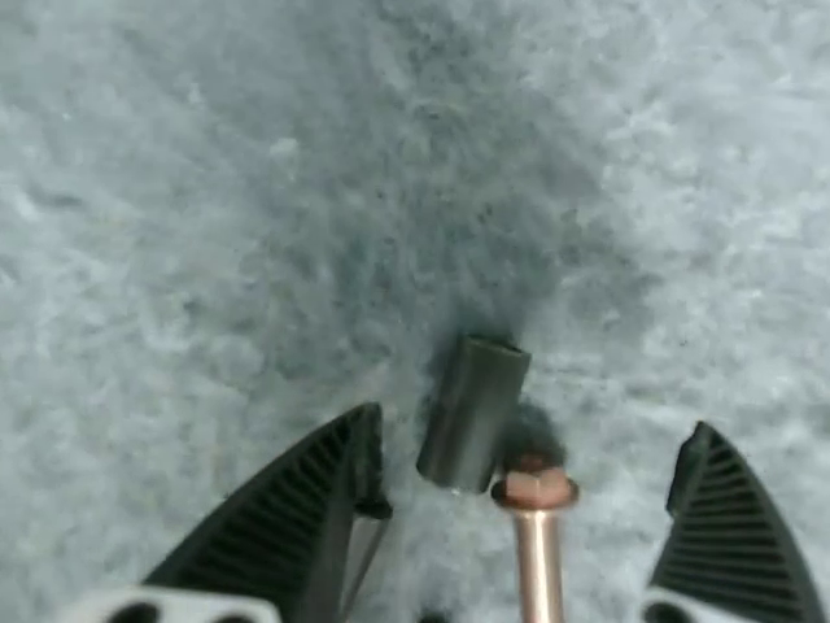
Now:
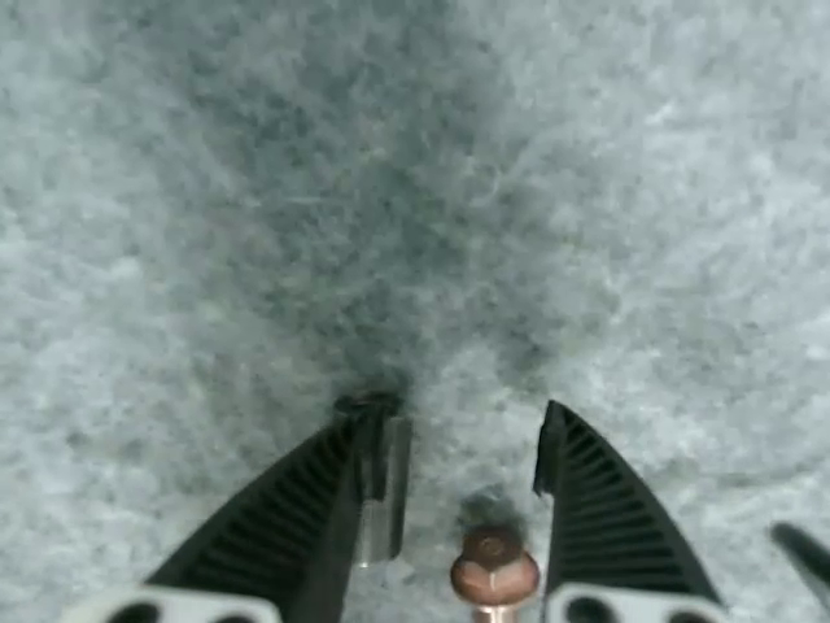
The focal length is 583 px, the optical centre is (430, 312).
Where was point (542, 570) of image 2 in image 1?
[591, 504]
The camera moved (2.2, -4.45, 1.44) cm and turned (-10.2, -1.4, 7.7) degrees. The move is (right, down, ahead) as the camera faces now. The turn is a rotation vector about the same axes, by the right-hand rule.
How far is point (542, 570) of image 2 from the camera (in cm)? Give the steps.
Match in image 1: (591, 504)
Lens distortion: small
With the camera's turn undone = (591, 504) rotated by (10.2, 1.4, -7.7) degrees = (617, 372)
Shift in y = 372 - 570 = -198 px
Pixels from centre = 372 - 312 = 60 px
Depth = (focal length × move down - pixels from centre × move ahead) / shift = (583 × (-4.45) - 60 × 1.44) / (-198) = (-2594.35 - 86.4) / (-198) = -2680.75 / (-198) = 13.5 cm
